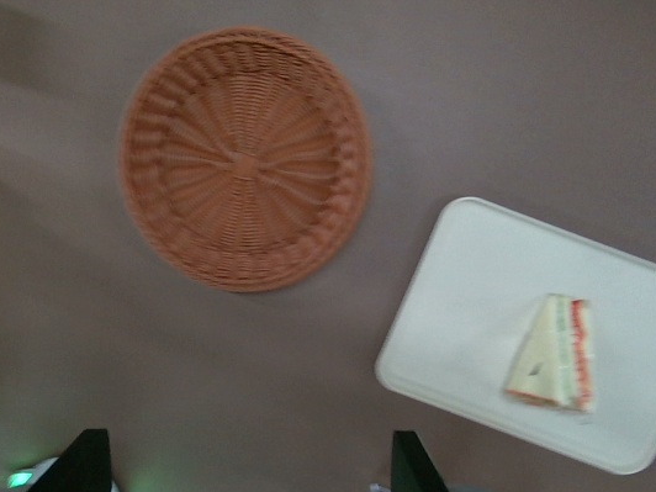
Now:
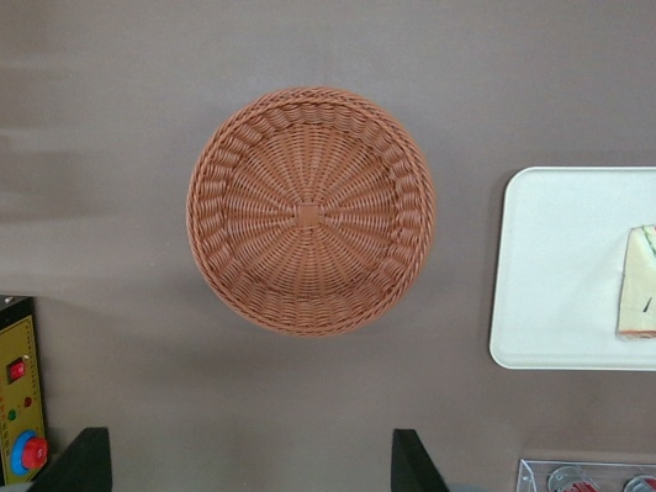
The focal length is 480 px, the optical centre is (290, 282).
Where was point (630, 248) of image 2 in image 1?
[542, 312]
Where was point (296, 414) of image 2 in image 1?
[171, 362]
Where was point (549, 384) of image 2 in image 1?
[423, 418]
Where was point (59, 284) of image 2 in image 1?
out of view
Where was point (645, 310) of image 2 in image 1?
[532, 373]
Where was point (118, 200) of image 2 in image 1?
[69, 85]
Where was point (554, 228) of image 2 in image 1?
[476, 266]
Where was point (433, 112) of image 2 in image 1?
[399, 110]
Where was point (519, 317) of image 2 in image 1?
[416, 342]
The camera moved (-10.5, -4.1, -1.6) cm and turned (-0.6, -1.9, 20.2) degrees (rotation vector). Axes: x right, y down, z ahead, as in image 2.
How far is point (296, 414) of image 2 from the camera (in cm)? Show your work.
Match in image 1: (171, 362)
Lens distortion: small
Without the rotation = (171, 362) rotated by (0.6, 1.9, -20.2) degrees = (221, 390)
Disparity in x = 221 − 296 = -75 px
Pixels from centre = 221 − 290 = -69 px
Depth = (focal length × move right − pixels from centre × move ahead) ÷ disparity = (480 × (-10.5) − (-69) × (-1.6)) ÷ (-75) = (-5040 − 110.4) ÷ (-75) = -5150.4 ÷ (-75) = 68.7 cm
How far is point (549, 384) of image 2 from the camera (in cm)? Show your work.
Match in image 1: (423, 418)
Lens distortion: small
Without the rotation = (423, 418) rotated by (0.6, 1.9, -20.2) degrees = (478, 357)
Disparity in x = 478 − 549 = -71 px
Pixels from centre = 478 − 290 = 188 px
Depth = (focal length × move right − pixels from centre × move ahead) ÷ disparity = (480 × (-10.5) − 188 × (-1.6)) ÷ (-71) = (-5040 − (-300.8)) ÷ (-71) = -4739.2 ÷ (-71) = 66.7 cm
